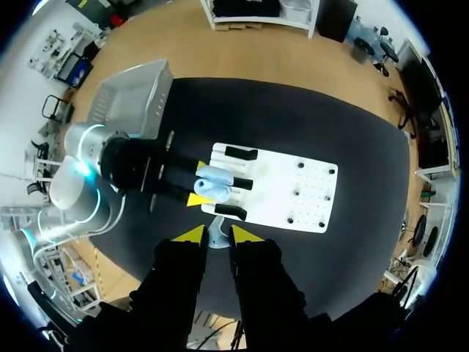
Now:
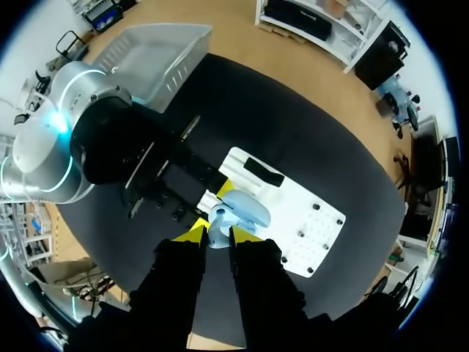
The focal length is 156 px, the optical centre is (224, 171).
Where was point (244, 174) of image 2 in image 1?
[229, 160]
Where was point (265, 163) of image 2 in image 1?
[242, 146]
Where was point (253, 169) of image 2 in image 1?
[234, 153]
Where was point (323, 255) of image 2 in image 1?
[329, 207]
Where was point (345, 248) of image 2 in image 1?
[350, 195]
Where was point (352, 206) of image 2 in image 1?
[339, 154]
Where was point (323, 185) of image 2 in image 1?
[302, 145]
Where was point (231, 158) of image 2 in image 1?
[216, 152]
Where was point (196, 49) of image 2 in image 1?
[162, 81]
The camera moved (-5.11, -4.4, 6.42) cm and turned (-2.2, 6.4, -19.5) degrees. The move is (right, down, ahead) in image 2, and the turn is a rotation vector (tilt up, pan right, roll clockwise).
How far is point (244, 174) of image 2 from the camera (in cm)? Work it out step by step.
Same point in image 1: (229, 160)
Lens distortion: small
With the camera's turn undone = (229, 160) rotated by (2.2, -6.4, 19.5) degrees = (216, 153)
Shift in x = 216 - 244 = -28 px
Pixels from centre = 216 - 224 = -8 px
Depth = (focal length · move right - pixels from centre · move ahead) / shift = (156 · (-5.11) - (-8) · 6.42) / (-28) = (-797.16 - (-51.36)) / (-28) = -745.8 / (-28) = 26.6 cm
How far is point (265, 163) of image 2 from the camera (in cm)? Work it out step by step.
Same point in image 1: (242, 146)
Lens distortion: small
With the camera's turn undone = (242, 146) rotated by (2.2, -6.4, 19.5) degrees = (233, 145)
Shift in x = 233 - 265 = -32 px
Pixels from centre = 233 - 224 = 9 px
Depth = (focal length · move right - pixels from centre · move ahead) / shift = (156 · (-5.11) - 9 · 6.42) / (-32) = (-797.16 - 57.78) / (-32) = -854.94 / (-32) = 26.7 cm
